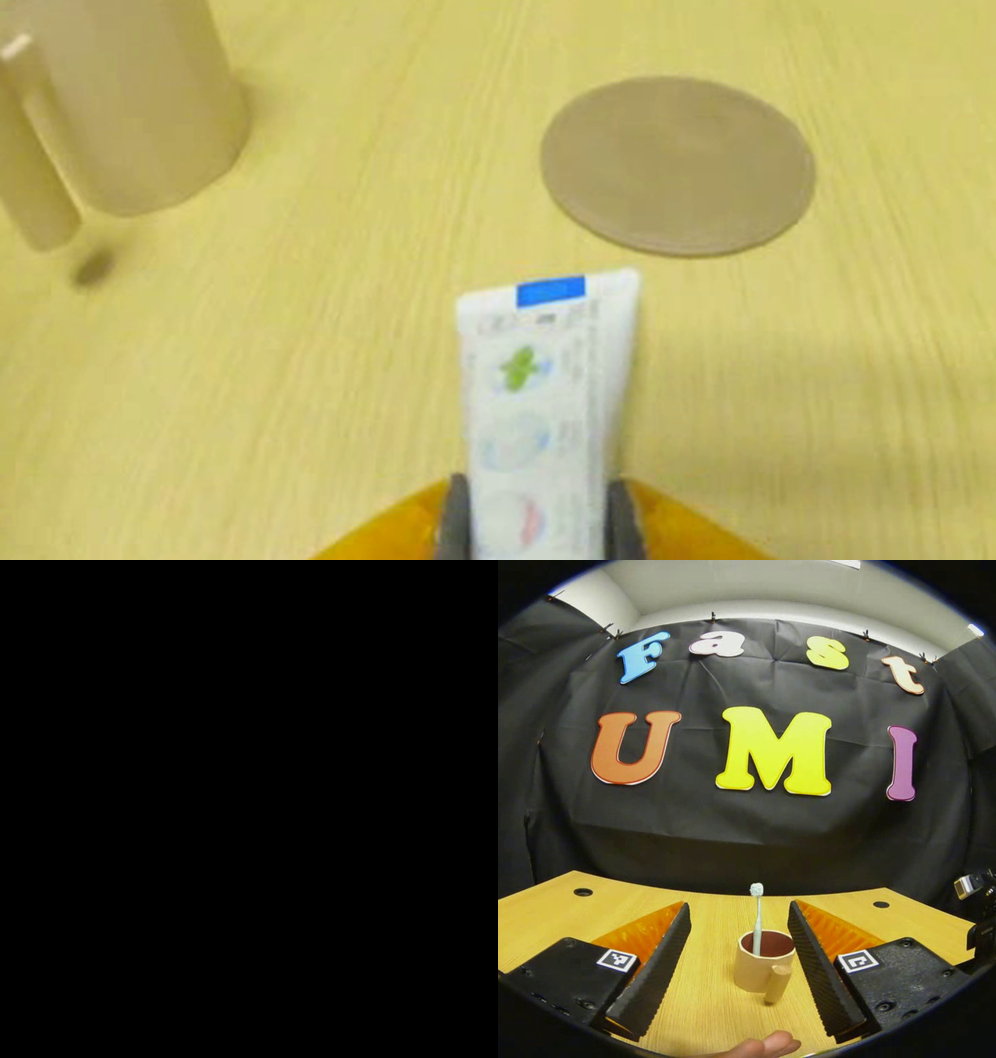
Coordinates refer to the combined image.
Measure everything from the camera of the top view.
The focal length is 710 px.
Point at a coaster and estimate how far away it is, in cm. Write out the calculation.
Pixel: (678, 165)
Endpoints: (539, 158), (816, 175)
Apparent span = sqrt((816 - 539)^2 + (175 - 158)^2) = 278 px
Actual span ≈ 9.4 cm
Depth = focal length * actual span / apparent span = 710 * 9.4 / 278 = 24.0 cm
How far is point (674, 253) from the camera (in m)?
0.203
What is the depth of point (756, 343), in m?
0.179
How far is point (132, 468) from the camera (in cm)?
15.0
